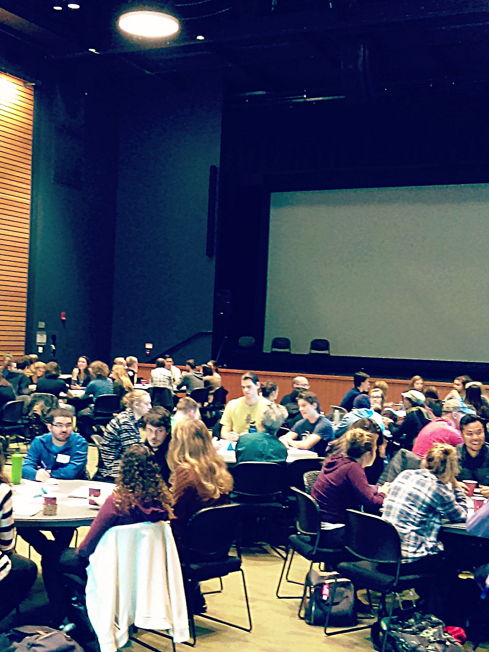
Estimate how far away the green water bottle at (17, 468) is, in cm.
480.1
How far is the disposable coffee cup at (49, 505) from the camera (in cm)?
414.1
